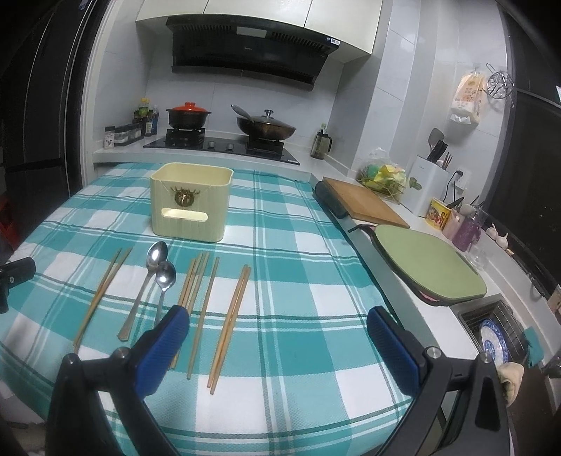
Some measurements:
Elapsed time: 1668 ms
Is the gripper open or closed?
The gripper is open.
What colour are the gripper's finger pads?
Blue
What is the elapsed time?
1668 ms
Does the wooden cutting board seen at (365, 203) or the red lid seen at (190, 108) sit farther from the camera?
The red lid.
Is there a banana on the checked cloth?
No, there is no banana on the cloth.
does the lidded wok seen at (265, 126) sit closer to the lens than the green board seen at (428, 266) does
Nope.
